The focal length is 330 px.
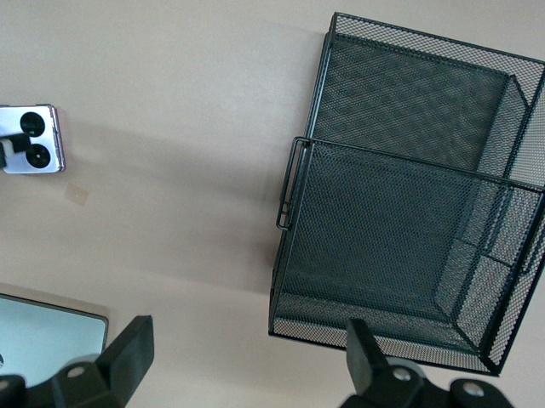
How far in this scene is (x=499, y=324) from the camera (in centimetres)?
34.9

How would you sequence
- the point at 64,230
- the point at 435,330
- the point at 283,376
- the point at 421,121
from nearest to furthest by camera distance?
1. the point at 435,330
2. the point at 421,121
3. the point at 64,230
4. the point at 283,376

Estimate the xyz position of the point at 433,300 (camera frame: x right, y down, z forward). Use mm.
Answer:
(232, 140, 479)

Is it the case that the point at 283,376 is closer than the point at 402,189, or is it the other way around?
the point at 402,189

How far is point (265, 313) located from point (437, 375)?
0.958 ft

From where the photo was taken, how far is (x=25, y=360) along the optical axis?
0.50 meters

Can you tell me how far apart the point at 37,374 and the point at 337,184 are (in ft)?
1.78

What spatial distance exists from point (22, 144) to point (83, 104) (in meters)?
0.09

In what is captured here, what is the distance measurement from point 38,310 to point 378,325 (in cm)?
48.2

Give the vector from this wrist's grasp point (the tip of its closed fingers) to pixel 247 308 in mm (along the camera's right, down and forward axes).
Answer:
(-30, 93, 326)

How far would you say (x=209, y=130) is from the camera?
0.44 meters

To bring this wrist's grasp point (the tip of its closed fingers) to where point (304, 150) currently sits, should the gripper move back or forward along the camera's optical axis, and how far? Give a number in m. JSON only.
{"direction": "forward", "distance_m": 0.143}

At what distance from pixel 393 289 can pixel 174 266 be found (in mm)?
320

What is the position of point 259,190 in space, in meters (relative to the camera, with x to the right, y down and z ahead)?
(-0.021, -0.020, 0.453)

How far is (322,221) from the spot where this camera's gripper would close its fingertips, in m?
0.31

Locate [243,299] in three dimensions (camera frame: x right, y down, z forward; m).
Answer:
(-0.045, 0.140, 0.487)

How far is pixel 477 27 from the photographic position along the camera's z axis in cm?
41.1

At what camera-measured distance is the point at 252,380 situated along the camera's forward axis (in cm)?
51.5

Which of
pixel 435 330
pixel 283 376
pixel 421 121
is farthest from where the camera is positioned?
pixel 283 376

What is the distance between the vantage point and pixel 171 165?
1.460 feet

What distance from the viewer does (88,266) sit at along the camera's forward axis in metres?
0.48

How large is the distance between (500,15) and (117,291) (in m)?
0.64

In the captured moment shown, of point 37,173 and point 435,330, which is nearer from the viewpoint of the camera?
point 435,330

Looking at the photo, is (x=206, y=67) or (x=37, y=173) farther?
(x=37, y=173)

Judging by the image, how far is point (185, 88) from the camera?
1.392ft

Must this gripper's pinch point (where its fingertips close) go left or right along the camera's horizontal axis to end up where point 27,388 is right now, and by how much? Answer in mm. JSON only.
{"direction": "left", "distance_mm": 67}

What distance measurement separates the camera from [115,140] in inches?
17.26
